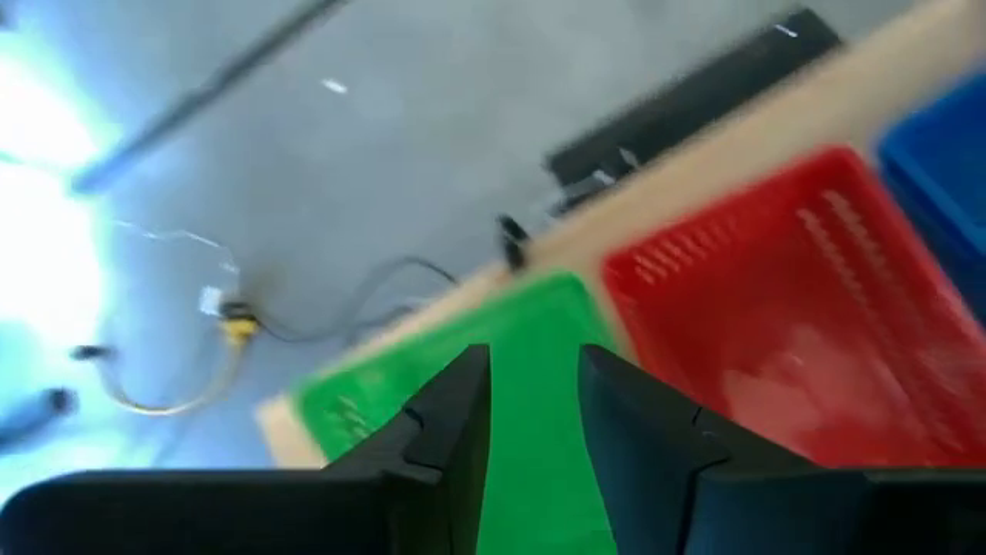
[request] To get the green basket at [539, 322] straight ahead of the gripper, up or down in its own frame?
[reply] down
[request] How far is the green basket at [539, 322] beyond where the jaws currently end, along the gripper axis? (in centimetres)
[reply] 16
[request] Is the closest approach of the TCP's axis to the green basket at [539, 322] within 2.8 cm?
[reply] No
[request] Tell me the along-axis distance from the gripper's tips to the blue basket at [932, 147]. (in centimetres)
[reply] 15
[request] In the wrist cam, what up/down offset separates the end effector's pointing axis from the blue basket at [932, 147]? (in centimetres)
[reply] up by 3
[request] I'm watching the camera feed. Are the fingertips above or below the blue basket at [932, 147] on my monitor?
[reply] Below
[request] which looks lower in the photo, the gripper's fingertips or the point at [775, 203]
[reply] The gripper's fingertips
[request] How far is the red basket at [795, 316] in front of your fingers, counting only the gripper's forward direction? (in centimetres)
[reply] 13
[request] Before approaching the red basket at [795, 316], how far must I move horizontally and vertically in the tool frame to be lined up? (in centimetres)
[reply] right by 14; down by 5
